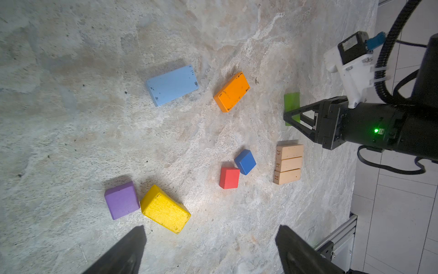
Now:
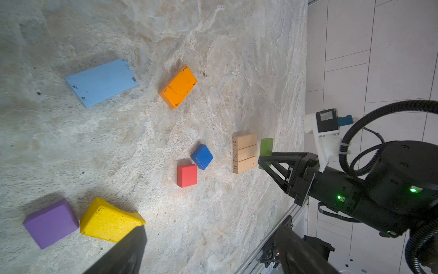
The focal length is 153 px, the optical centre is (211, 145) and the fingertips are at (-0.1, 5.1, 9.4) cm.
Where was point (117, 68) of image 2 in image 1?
[184, 74]
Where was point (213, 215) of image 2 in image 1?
[248, 223]
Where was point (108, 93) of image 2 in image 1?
[175, 94]
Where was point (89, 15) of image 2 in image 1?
[167, 28]
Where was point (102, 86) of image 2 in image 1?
[171, 88]
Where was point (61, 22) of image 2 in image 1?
[147, 35]
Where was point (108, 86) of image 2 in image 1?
[175, 89]
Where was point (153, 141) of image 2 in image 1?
[203, 141]
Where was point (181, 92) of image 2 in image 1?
[234, 97]
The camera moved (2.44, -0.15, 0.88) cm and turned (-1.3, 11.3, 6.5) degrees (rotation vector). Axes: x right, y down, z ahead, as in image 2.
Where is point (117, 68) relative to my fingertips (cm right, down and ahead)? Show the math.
Same point in image 1: (184, 74)
Lens distortion: small
Without the rotation = (184, 74) rotated by (1.3, -11.3, -6.5) degrees = (142, 71)
Shift in x = 142 − 117 = 25 px
Pixels from centre = 142 − 211 = -69 px
Depth = (focal length × move right − pixels from centre × move ahead) ÷ shift = (153 × 2.44 − (-69) × 0.88) ÷ 25 = (373.32 − (-60.72)) ÷ 25 = 434.04 ÷ 25 = 17.4 cm
Right of the camera ≈ -10.6 cm
Down from the camera ≈ -8.2 cm
From the fingertips = (right, down, depth) − fingertips = (-10.6, -8.2, 17.4) − (-0.1, 5.1, 9.4) = (-10.5, -13.3, 8.0) cm
Between the fingers? no
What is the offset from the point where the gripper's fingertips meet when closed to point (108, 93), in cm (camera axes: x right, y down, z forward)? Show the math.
Same point in image 1: (175, 94)
Lens distortion: small
Without the rotation = (175, 94) rotated by (1.3, -11.3, -6.5) degrees = (134, 93)
Shift in x = 134 − 108 = 26 px
Pixels from centre = 134 − 211 = -77 px
Depth = (focal length × move right − pixels from centre × move ahead) ÷ shift = (153 × 2.44 − (-77) × 0.88) ÷ 26 = (373.32 − (-67.76)) ÷ 26 = 441.08 ÷ 26 = 17.0 cm
Right of the camera ≈ -11.4 cm
Down from the camera ≈ -5.5 cm
From the fingertips = (right, down, depth) − fingertips = (-11.4, -5.5, 17.0) − (-0.1, 5.1, 9.4) = (-11.3, -10.6, 7.6) cm
Between the fingers? no
